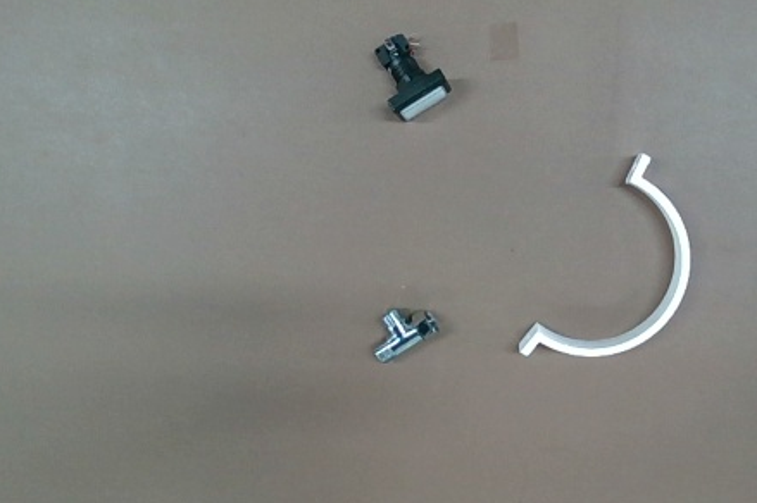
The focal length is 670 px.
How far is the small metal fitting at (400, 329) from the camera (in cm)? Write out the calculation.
Actual size: about 3.7 cm
Edge pixels: (389, 310), (411, 347)
Size in pixels = sqrt((411 - 389)^2 + (347 - 310)^2) = 43 px
Distance = focal length * actual size / size in pixels = 670 * 3.7 / 43 = 57.7 cm
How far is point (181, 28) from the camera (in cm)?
56.2
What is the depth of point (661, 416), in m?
0.59
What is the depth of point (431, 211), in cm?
57.4
